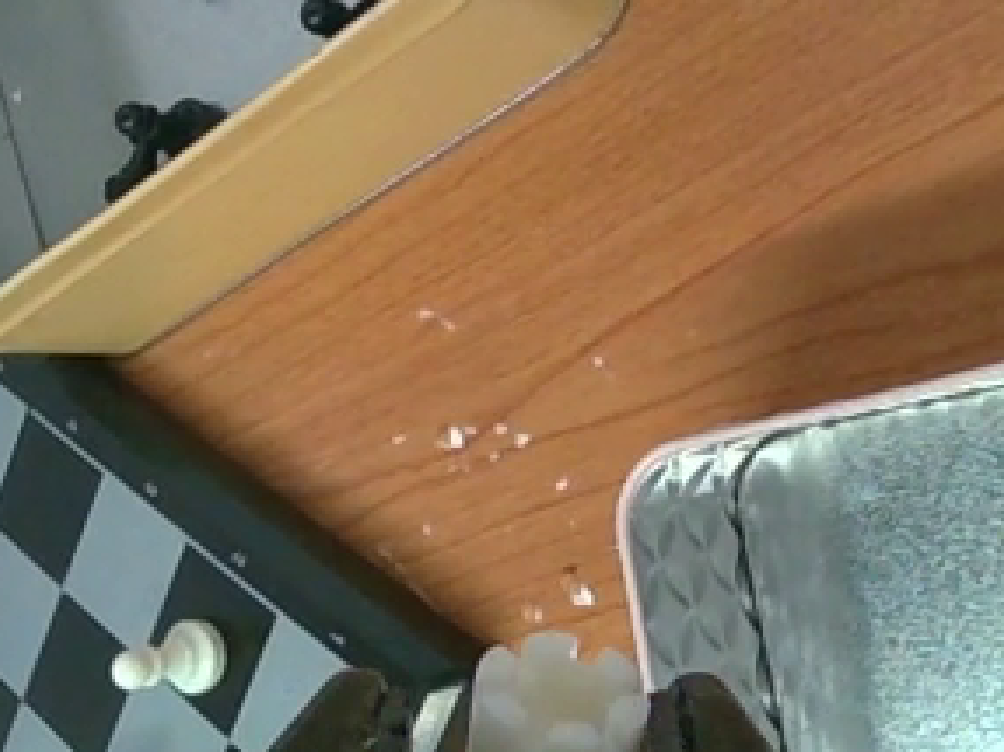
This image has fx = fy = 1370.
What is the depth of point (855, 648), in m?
0.24
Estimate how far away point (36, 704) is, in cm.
33.4
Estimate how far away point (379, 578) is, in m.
0.29
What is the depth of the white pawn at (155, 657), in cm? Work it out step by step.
Actual span ~ 2.4 cm
Endpoints: (113, 657), (225, 657)
Apparent span = 225 - 113 = 112 px
Distance = focal length * actual span / apparent span = 1370 * 2.4 / 112 = 29.4 cm
